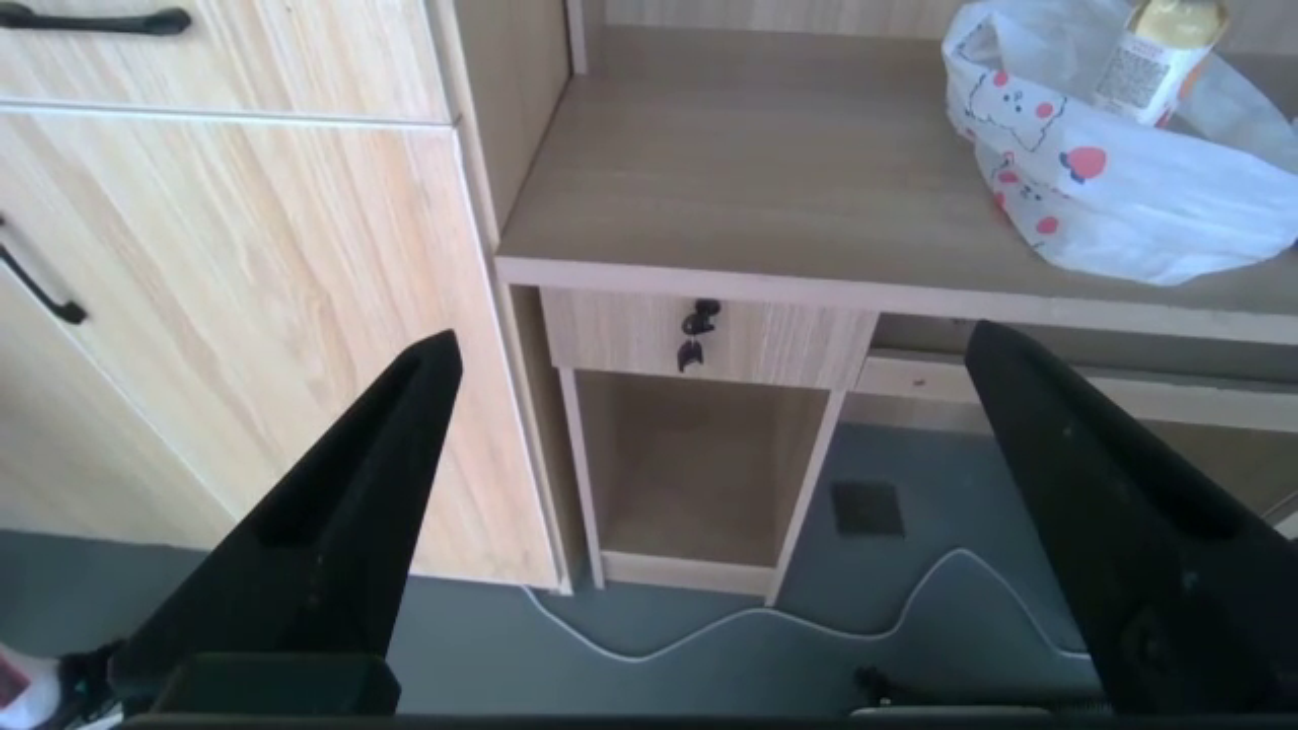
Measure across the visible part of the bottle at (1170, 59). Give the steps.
True span ≈ 6.2 cm
Edge pixels: (1125, 36), (1196, 72)
Span in pixels = √((1196 − 1125)² + (72 − 36)²) = 80 px
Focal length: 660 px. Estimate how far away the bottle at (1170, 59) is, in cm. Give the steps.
Distance = focal length × true span / span in pixels = 660 × 6.2 / 80 = 51.1 cm
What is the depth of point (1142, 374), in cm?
59.3
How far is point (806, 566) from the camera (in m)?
1.097
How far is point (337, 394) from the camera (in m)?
0.713
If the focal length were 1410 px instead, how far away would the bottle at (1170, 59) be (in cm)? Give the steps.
Distance = focal length × true span / span in pixels = 1410 × 6.2 / 80 = 109.3 cm
